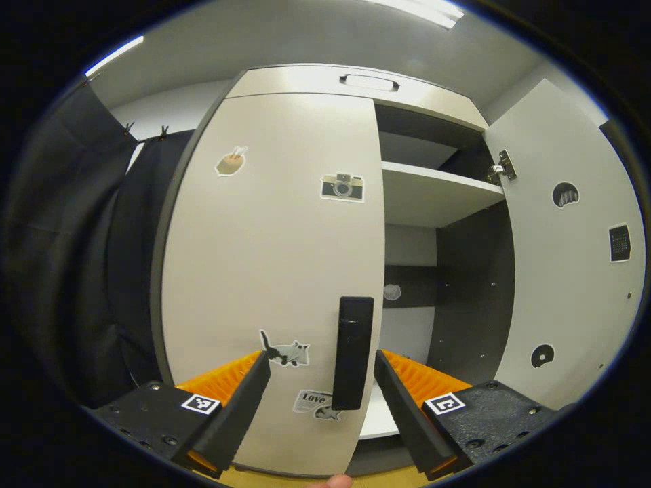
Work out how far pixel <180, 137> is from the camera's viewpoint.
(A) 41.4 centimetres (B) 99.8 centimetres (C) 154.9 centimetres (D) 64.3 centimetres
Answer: D
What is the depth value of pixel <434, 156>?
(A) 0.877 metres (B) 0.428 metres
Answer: B
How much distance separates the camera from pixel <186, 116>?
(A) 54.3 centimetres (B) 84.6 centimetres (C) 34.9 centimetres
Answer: B
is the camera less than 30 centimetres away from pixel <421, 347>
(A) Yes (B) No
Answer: B
